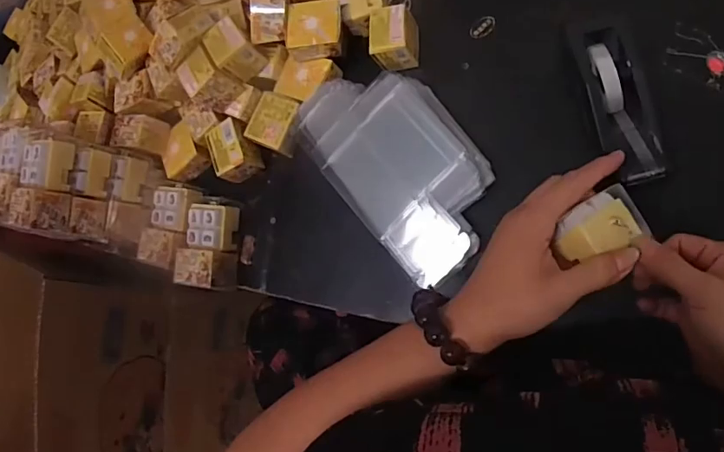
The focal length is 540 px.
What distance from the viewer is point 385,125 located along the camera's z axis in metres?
0.453

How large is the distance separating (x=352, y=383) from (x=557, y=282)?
148 mm

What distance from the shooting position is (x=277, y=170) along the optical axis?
1.756ft

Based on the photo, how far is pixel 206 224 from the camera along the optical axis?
515 mm

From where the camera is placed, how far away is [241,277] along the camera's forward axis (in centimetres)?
54.4

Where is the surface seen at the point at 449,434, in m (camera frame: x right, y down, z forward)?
(0.040, 0.105, 0.252)

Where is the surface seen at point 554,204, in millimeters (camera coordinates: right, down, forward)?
(127, -15, 338)

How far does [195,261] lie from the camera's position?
510 millimetres

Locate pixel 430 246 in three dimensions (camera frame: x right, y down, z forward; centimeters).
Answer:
(5.6, 1.7, 43.3)

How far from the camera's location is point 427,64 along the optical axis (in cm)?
50.0

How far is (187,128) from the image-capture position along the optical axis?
1.783ft

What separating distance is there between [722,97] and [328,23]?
36.9 centimetres

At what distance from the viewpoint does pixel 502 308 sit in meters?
0.324

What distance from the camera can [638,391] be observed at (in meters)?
0.247

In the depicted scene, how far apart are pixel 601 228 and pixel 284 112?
0.317m
